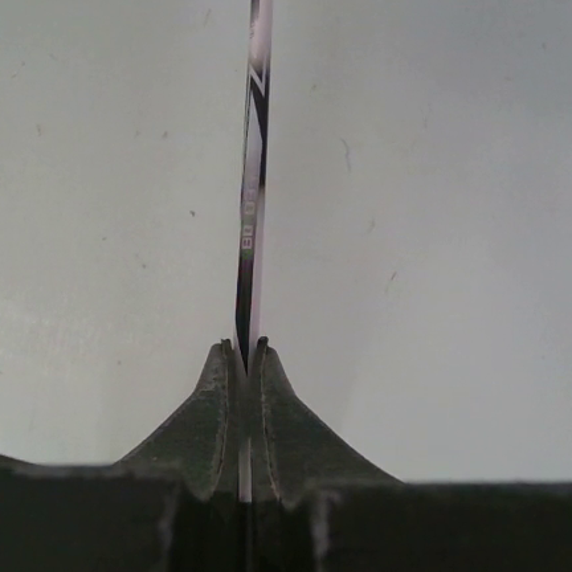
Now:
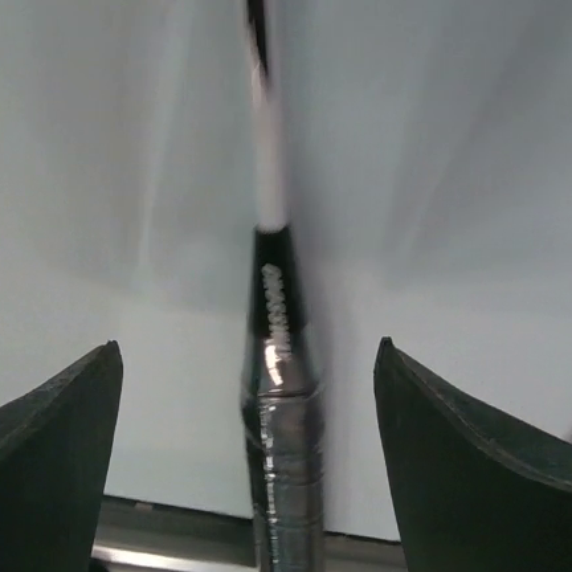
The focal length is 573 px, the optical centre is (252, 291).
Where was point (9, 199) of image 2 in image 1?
[310, 361]
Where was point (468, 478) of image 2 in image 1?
on the gripper
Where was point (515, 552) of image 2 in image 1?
on the gripper
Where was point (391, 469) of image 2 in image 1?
on the gripper
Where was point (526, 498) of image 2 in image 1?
on the gripper
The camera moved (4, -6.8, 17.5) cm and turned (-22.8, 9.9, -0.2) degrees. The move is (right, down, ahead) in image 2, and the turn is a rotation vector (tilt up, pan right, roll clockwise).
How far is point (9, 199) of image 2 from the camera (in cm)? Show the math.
Same point in image 1: (310, 361)
Lens distortion: small
Corrected for the turn = (310, 361) rotated by (22.8, -9.9, 0.2) degrees = (210, 128)
Disparity in x = 210 - 9 = 201 px
Pixels from centre = 210 - 252 = -42 px
Depth = (focal length · move right - pixels from centre · move ahead) / disparity = (573 · 4 - (-42) · 17.5) / 201 = (2292 - (-735)) / 201 = 3027 / 201 = 15.1 cm
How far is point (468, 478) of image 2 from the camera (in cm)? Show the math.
Same point in image 1: it moves with the camera, so can't triangulate
Estimated depth ≈ 8.5 cm
